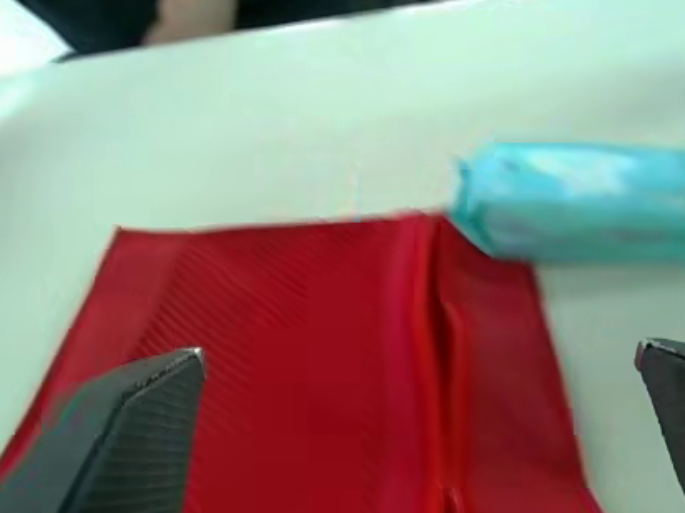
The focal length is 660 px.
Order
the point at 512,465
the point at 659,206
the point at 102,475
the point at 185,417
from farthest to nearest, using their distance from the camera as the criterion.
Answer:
the point at 659,206 → the point at 512,465 → the point at 185,417 → the point at 102,475

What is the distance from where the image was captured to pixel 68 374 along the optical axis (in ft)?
0.77

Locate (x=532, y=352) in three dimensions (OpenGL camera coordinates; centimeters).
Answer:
(5.9, -3.0, -19.8)

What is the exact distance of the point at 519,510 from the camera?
151mm

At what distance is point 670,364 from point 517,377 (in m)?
0.10

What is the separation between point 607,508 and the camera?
154 millimetres

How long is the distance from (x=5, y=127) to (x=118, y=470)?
19.50 inches

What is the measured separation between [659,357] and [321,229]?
190 mm

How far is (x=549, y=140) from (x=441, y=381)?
16.1 centimetres

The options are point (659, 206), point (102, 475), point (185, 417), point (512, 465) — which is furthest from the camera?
point (659, 206)

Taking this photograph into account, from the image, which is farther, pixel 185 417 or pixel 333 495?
pixel 333 495

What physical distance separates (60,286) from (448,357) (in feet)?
0.60

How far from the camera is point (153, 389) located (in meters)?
0.08

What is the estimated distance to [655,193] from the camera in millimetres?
221

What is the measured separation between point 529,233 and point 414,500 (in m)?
0.11

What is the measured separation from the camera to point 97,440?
0.07 metres

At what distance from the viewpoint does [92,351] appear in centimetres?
24.3

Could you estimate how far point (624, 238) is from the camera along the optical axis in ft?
0.74

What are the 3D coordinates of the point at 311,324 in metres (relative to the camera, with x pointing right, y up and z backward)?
(-0.011, -0.024, -0.224)

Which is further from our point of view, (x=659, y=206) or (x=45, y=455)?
(x=659, y=206)

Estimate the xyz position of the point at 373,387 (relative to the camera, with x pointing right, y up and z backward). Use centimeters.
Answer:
(0.9, -4.0, -19.3)

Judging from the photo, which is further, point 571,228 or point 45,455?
point 571,228

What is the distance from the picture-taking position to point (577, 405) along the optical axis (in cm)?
18.1
